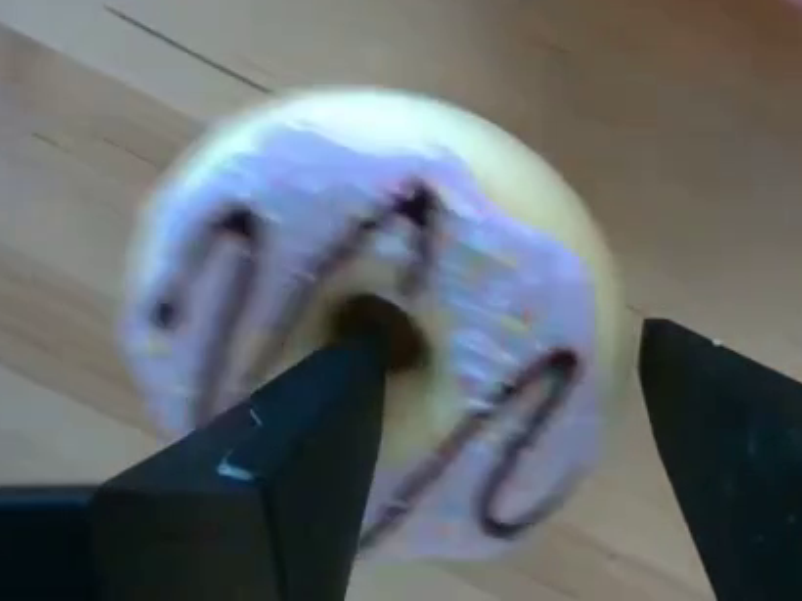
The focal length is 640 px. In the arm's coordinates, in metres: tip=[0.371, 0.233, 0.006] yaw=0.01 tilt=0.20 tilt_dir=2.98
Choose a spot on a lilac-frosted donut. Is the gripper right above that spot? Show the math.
Lilac-frosted donut: pixel (382, 320)
Going straight down, the gripper lands at: (526, 356)
Gap right in the image ≈ -0.021 m
Gap up in the image ≈ 0.010 m
Image right, in the arm's axes = (cos(yaw), sin(yaw)) = (cos(0.01), sin(0.01)) = (1.000, 0.010)
Image up, in the arm's axes = (-sin(yaw), cos(yaw)) = (-0.010, 1.000)
Move = gap right × image right + gap up × image up = -0.021 × (1.000, 0.010) + 0.010 × (-0.010, 1.000) = (-0.021, 0.010) m
Goal = tip + move = (0.371, 0.233) + (-0.021, 0.010) = (0.350, 0.243) m
Length of the move = √((-0.021)² + 0.010²) = 0.023 m
Lined up (within 0.02 m)? 0.023 ≥ 0.02, so no
